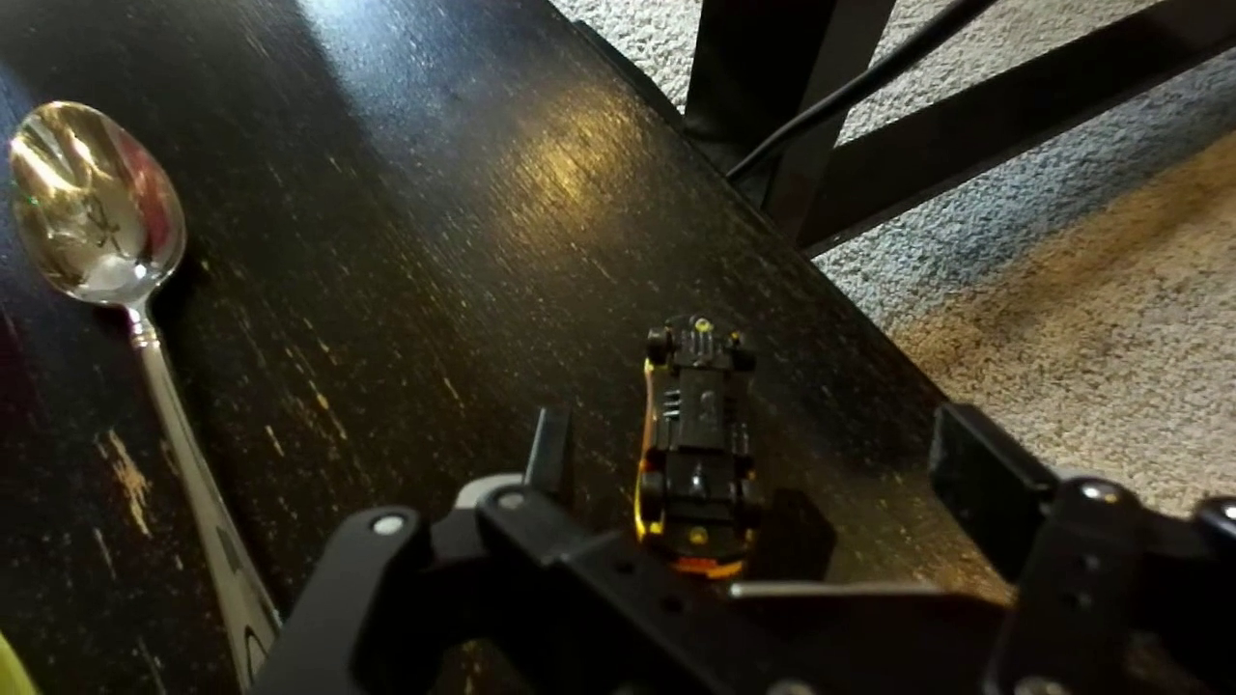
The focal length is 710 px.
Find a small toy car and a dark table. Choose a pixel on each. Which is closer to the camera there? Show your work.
Small toy car: at (697, 434), depth ≈ 18.1 cm
Dark table: at (463, 291), depth ≈ 22.2 cm
Depths: 18.1 < 22.2
Closer to the camera: small toy car
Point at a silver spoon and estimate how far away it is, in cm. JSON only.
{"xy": [96, 208], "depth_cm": 20.2}
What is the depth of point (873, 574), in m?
0.19
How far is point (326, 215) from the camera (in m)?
0.23
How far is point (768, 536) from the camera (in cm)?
19.1
